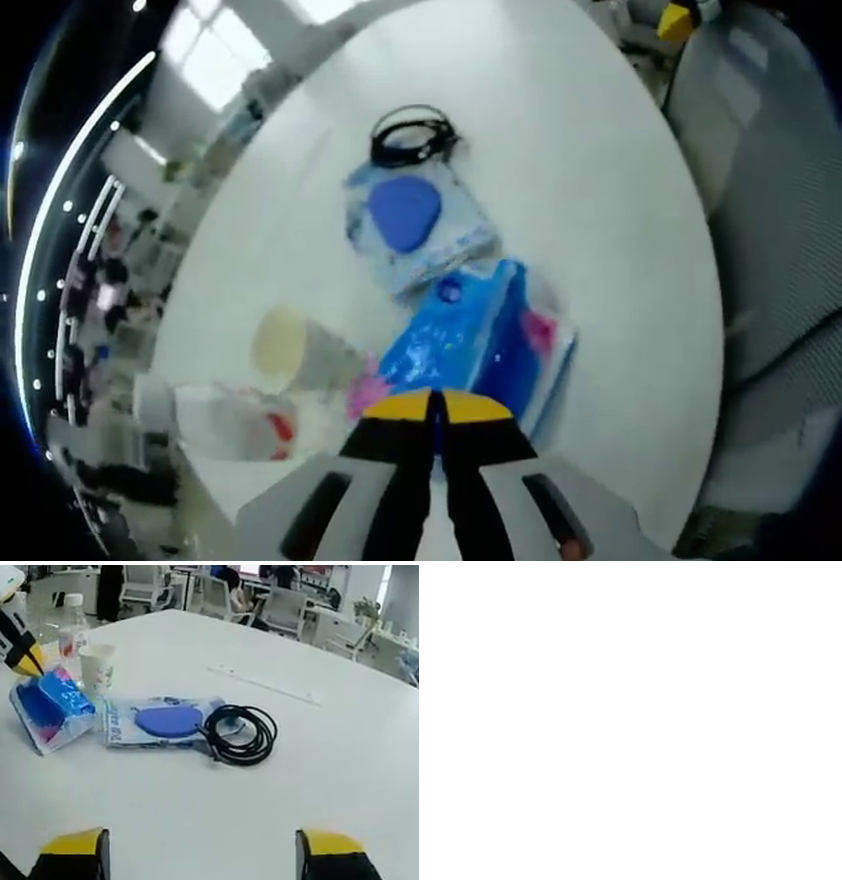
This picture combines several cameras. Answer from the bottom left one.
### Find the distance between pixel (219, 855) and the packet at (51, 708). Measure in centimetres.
Approximately 28.0 centimetres.

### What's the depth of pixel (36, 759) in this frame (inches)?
Its depth is about 11.9 inches.

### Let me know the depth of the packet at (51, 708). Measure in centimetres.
Maybe 32.1 centimetres.

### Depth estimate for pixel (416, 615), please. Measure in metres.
The camera is 3.394 metres from pixel (416, 615).

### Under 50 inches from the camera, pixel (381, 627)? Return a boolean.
false

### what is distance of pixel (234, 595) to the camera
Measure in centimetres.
Somewhere near 234.0 centimetres.

